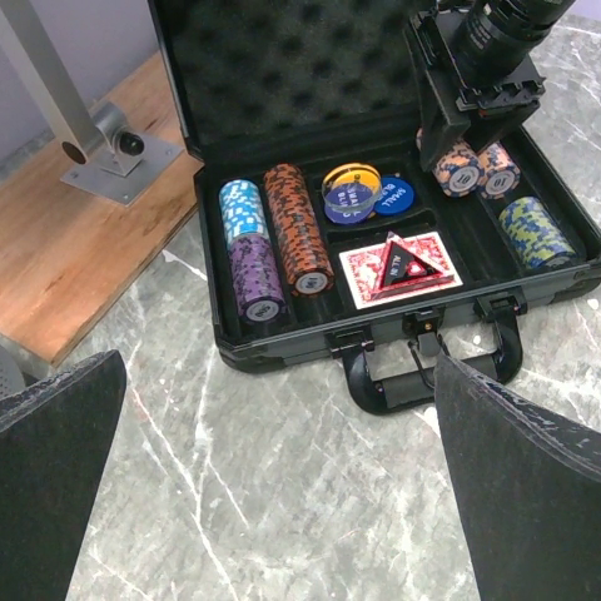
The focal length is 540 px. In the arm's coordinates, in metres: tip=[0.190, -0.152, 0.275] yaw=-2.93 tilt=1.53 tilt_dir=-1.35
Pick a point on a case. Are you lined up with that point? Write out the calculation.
Case: at (294, 87)
Going straight down, the gripper lands at: (331, 564)
Offset right in the image ≈ -0.021 m
Offset up in the image ≈ 0.407 m
Image right, in the arm's axes = (cos(yaw), sin(yaw)) = (cos(-2.93), sin(-2.93)) = (-0.978, -0.210)
Image up, in the arm's axes = (-sin(yaw), cos(yaw)) = (0.210, -0.978)
Move = offset right × image right + offset up × image up = -0.021 × (-0.978, -0.210) + 0.407 × (0.210, -0.978) = (0.106, -0.394) m
Goal = tip + move = (0.190, -0.152) + (0.106, -0.394) = (0.296, -0.546) m
Distance to move = √(0.106² + (-0.394)²) = 0.408 m
Lined up (within 0.02 m)? 0.408 ≥ 0.02, so no
